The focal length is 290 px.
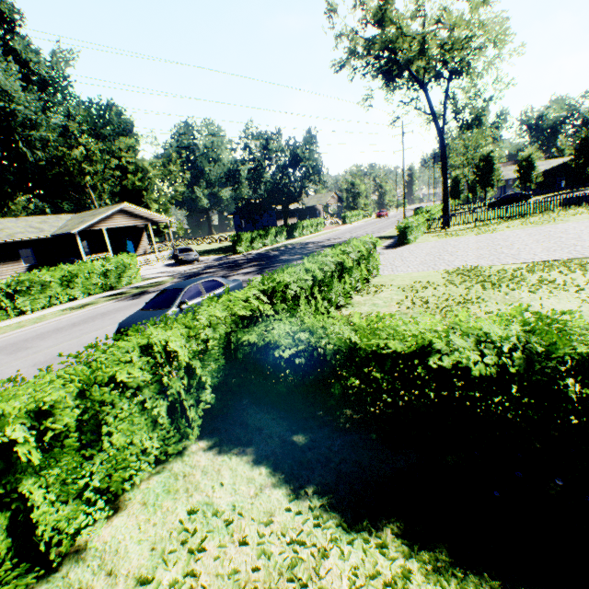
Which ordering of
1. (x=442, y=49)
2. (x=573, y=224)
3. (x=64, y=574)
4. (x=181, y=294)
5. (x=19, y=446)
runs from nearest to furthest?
1. (x=19, y=446)
2. (x=64, y=574)
3. (x=181, y=294)
4. (x=573, y=224)
5. (x=442, y=49)

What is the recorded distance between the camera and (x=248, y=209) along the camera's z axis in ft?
132

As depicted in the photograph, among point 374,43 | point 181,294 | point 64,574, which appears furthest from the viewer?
point 374,43

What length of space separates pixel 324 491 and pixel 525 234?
64.2 ft

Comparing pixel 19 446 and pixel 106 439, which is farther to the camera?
pixel 106 439

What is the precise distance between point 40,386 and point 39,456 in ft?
3.19

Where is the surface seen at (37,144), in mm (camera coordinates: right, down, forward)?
(-33218, -19432, 38031)

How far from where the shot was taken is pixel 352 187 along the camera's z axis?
67562 millimetres

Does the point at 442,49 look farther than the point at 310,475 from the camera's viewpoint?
Yes

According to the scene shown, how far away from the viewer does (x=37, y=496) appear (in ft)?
10.2

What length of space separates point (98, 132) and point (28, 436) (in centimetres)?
5601

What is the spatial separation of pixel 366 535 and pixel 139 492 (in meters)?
3.19

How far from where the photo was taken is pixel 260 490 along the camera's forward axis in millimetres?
4023

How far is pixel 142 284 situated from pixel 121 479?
18.9 m

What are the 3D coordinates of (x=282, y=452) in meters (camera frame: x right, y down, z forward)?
(-0.18, 2.48, 4.62)

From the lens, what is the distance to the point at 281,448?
4.70 meters

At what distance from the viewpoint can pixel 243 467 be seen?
4449 millimetres

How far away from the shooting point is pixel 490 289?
9047 millimetres

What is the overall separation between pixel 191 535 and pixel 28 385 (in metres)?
2.57

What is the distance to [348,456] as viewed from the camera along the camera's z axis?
4.40m

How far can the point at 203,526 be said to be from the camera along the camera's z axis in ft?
12.0

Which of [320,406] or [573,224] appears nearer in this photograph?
[320,406]

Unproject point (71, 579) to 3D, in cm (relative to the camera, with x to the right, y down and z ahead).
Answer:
(-248, 316, 327)
